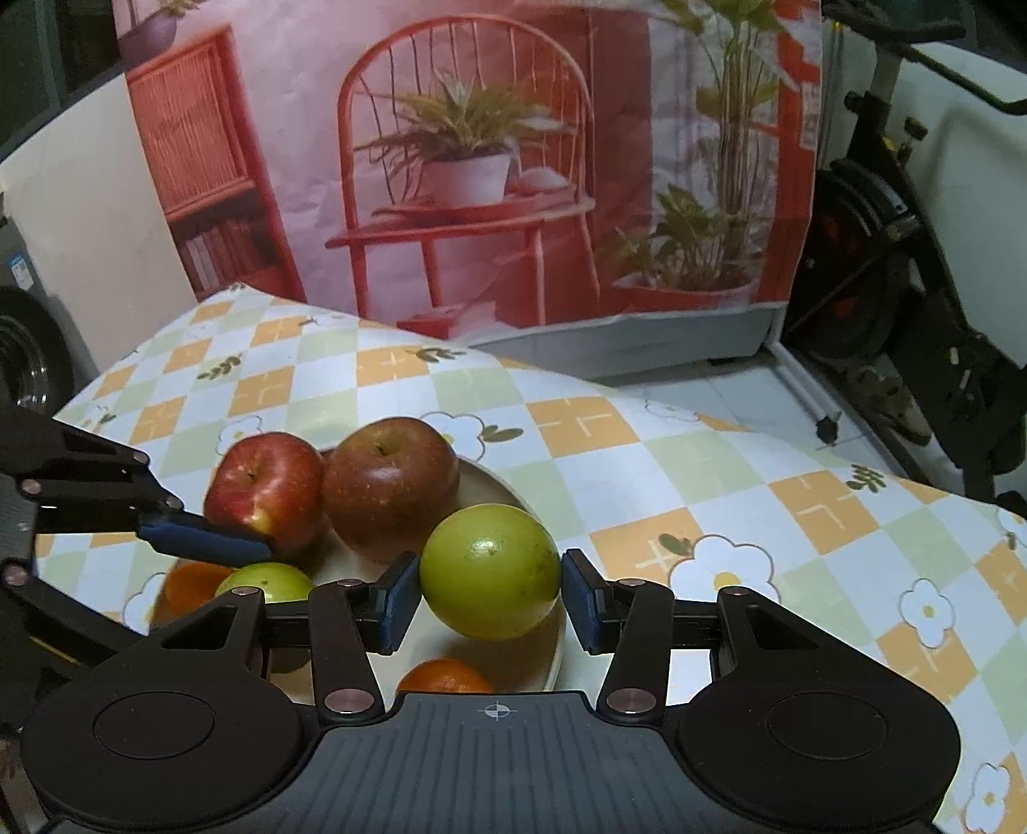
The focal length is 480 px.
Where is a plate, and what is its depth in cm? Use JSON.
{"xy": [526, 664], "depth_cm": 17.2}
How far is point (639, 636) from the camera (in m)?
0.08
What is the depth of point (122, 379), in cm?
42.0
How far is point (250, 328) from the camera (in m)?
0.45
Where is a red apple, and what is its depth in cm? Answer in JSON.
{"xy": [393, 476], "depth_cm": 19.3}
